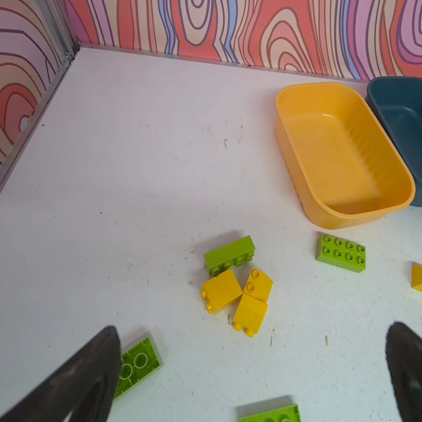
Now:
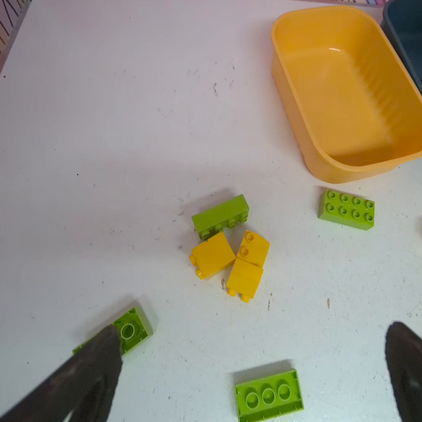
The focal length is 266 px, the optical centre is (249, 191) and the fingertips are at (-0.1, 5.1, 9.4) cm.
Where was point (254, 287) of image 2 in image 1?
[258, 322]
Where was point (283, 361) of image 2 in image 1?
[284, 396]
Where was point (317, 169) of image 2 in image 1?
[314, 216]
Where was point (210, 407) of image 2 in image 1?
out of view
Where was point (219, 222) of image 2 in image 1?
[228, 260]
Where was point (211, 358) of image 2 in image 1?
[216, 392]
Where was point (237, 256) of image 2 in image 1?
[244, 292]
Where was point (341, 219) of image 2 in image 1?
[336, 261]
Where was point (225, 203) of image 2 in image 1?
[233, 243]
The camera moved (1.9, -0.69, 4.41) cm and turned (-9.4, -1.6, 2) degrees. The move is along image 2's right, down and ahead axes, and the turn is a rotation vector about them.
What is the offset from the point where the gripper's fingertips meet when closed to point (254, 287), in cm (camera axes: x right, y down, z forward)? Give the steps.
Match in image 1: (258, 322)
Lens distortion: small, but non-square pixels can throw off triangulation
Estimated depth ≈ 28.3 cm
Right of the camera ≈ 0.5 cm
Down from the camera ≈ 9.6 cm
Offset = (right, down, depth) - fingertips = (0.5, 9.6, 28.3) - (-0.1, 5.1, 9.4) = (0.6, 4.5, 18.9) cm
Is that point where the fingertips would close? no
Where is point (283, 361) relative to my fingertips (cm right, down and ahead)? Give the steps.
Match in image 1: (284, 396)
Lens distortion: small
Without the rotation = (284, 396) rotated by (9.4, 1.6, -2) degrees = (293, 333)
Parallax in y = 333 - 361 = -28 px
Pixels from centre = 333 - 191 = 142 px
Depth = (focal length * move down - pixels from centre * move ahead) / parallax = (266 * (-0.69) - 142 * 4.41) / (-28) = (-183.54 - 626.22) / (-28) = -809.76 / (-28) = 28.9 cm
Right of the camera ≈ 3.7 cm
Down from the camera ≈ 17.3 cm
Offset = (right, down, depth) - fingertips = (3.7, 17.3, 28.9) - (-0.1, 5.1, 9.4) = (3.8, 12.2, 19.5) cm
Is that point where the fingertips would close? no
